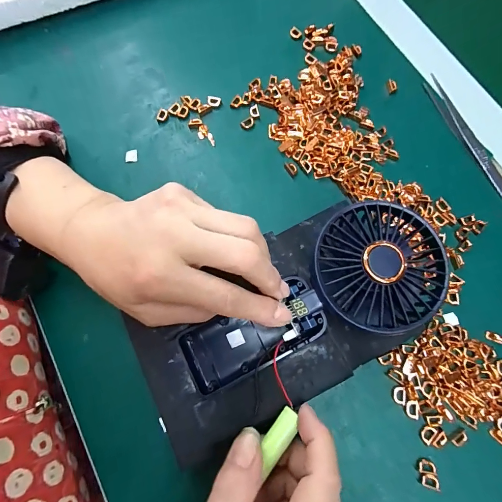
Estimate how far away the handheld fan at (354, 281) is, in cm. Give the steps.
Edge pixels: (194, 380), (438, 236)
Real size ≈ 19.6 cm
Size in pixels = √((438 - 194)² + (380 - 236)²) = 283 px
Focal length ≈ 330 px
Depth = focal length × real size / size in pixels = 330 × 19.6 / 283 = 22.9 cm
